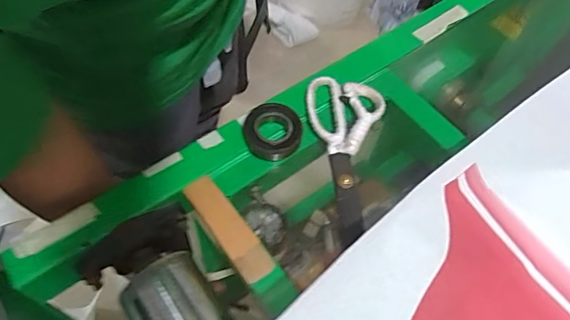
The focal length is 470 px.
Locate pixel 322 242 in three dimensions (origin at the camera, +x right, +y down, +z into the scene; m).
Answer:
(0.063, 0.136, 0.799)

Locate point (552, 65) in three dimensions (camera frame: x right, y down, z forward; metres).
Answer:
(0.643, -0.230, 1.136)

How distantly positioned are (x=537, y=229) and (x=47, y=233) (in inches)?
17.42

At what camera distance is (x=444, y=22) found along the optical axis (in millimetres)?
582

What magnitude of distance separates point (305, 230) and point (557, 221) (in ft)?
1.417

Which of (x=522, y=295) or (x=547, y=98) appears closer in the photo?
(x=522, y=295)

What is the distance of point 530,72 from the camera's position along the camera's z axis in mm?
1164

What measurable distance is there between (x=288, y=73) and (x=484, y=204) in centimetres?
126.6

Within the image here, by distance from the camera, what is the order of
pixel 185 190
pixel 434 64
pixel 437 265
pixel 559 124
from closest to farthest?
pixel 437 265, pixel 185 190, pixel 559 124, pixel 434 64

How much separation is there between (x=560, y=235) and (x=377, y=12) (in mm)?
1422

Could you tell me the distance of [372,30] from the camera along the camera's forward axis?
5.616 feet

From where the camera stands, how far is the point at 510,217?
44.0 centimetres

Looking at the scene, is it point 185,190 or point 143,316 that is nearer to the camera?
point 143,316

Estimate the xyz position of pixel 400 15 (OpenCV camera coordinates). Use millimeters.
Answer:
(387, -489, 1563)

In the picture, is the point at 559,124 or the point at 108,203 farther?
the point at 559,124

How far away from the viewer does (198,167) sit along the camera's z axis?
0.462m

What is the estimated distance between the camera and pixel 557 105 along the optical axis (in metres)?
0.515

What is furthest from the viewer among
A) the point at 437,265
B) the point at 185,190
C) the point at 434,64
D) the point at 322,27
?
the point at 322,27

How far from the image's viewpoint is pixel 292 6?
1.704 metres

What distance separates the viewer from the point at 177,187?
44.9 centimetres

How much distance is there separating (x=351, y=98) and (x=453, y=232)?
0.173 m

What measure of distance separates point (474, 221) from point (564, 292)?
93 millimetres

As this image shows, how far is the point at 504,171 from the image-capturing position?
458 millimetres
